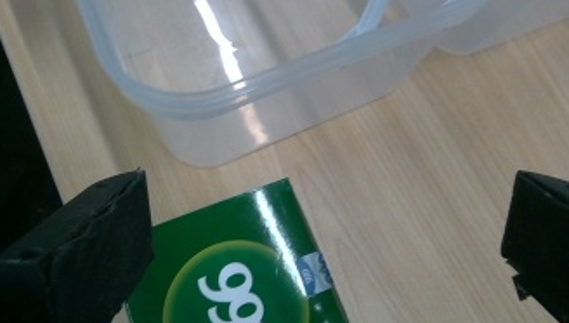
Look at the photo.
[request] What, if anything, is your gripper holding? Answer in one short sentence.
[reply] The gripper isn't holding anything; its black fingers are open.
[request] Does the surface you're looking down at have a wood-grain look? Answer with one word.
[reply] Yes
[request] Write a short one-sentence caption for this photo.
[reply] A green box lies near clear plastic containers on a light wooden surface, seen between two black gripper fingers.
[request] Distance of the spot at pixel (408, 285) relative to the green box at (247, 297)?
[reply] 0.12 m
